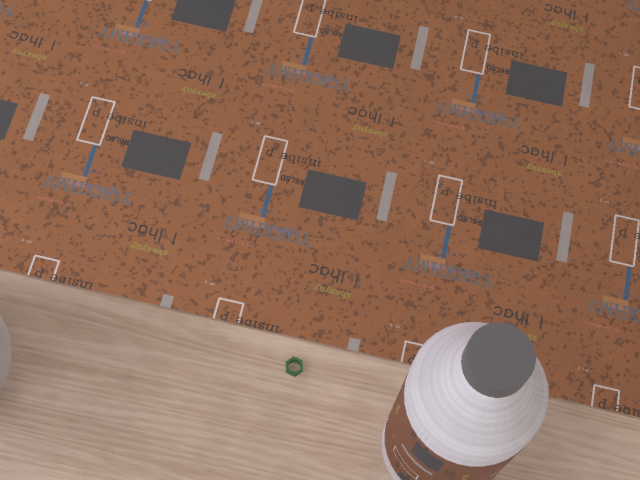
How far does the camera sit from the bottle located at (466, 404)?
A) 0.489 metres
B) 0.224 metres
A
Depth to the surface at (311, 52), please.
A) 0.831 metres
B) 0.228 metres
C) 1.588 metres
D) 0.435 metres
C
Please report how much more distance separates the camera from the surface at (262, 6) than from the surface at (391, 390).
A) 0.121 metres
B) 0.242 metres
C) 0.487 metres
D) 0.980 metres
D
Measure how far the surface at (511, 331) and the bottle located at (466, 404) are from each other.
A) 0.079 metres
B) 0.040 metres
B
